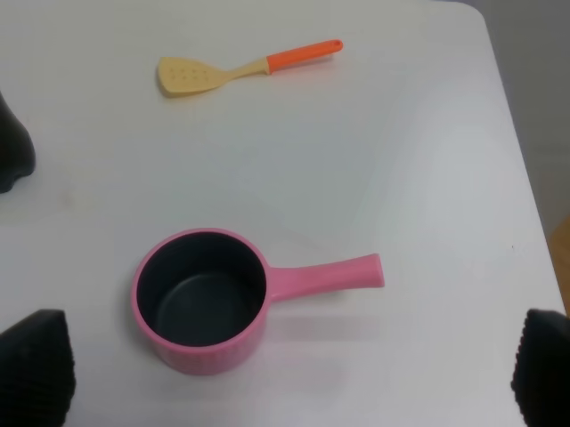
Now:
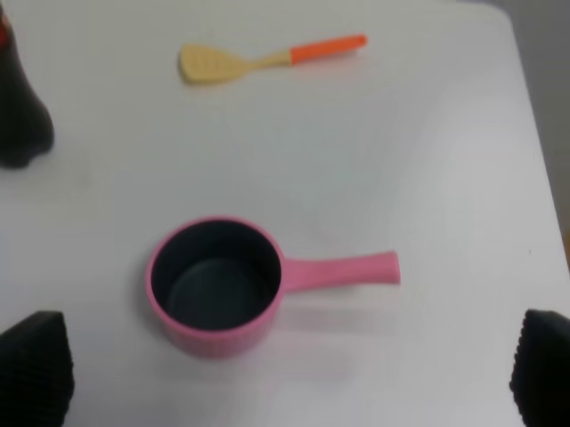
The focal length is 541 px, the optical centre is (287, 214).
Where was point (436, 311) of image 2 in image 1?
[425, 312]
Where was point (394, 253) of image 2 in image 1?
[376, 255]
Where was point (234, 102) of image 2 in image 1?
[214, 114]
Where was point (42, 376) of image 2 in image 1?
on the gripper
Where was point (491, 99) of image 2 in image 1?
[468, 96]
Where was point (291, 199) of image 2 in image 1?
[275, 208]
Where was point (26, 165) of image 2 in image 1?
[9, 189]
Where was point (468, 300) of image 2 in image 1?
[456, 298]
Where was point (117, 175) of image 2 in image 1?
[99, 194]
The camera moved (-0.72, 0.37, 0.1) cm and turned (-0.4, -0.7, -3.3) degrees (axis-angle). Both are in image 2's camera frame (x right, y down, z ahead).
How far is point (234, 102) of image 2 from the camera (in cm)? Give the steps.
Match in image 1: (214, 114)
Lens distortion: small
With the camera's turn undone = (214, 114) rotated by (0.4, 0.7, 3.3) degrees = (227, 106)
Disparity in x = 227 - 234 = -7 px, too small to triangulate
Depth ≈ 50.3 cm
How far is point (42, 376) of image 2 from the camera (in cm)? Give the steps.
Match in image 1: it moves with the camera, so can't triangulate
Depth ≈ 10.4 cm
